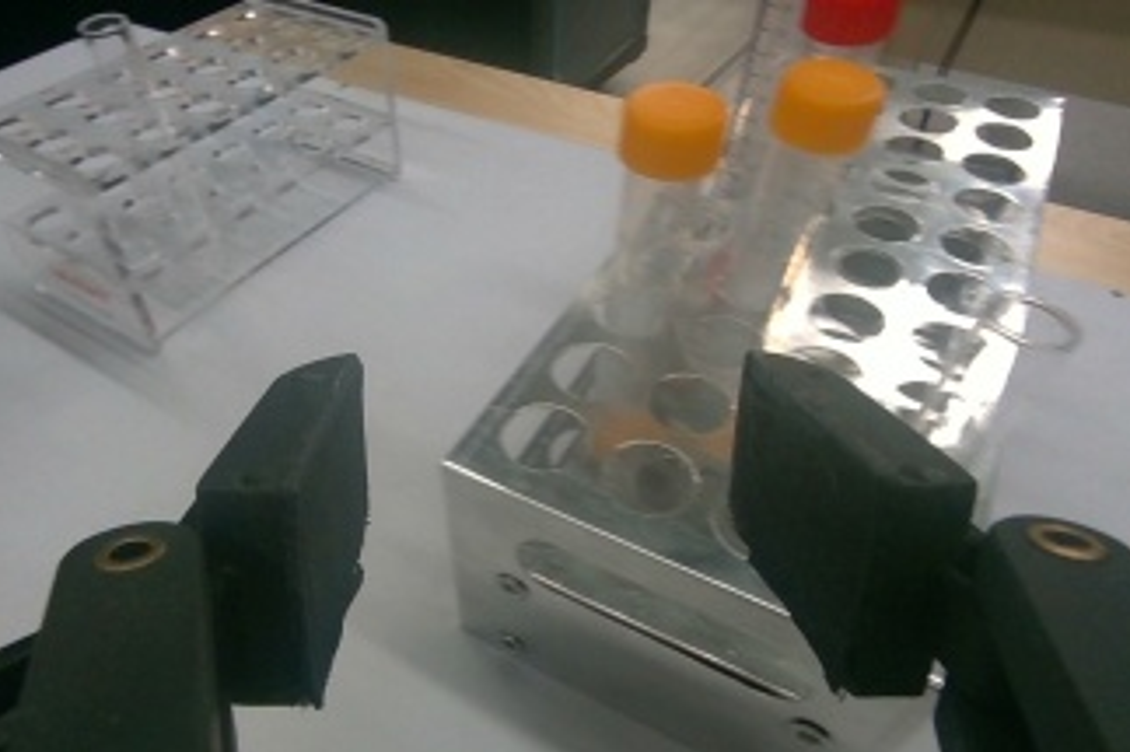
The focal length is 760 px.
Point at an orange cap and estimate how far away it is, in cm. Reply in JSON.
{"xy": [673, 120], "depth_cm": 14.6}
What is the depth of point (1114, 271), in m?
0.354
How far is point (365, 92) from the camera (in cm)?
44.0
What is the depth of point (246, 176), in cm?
30.9
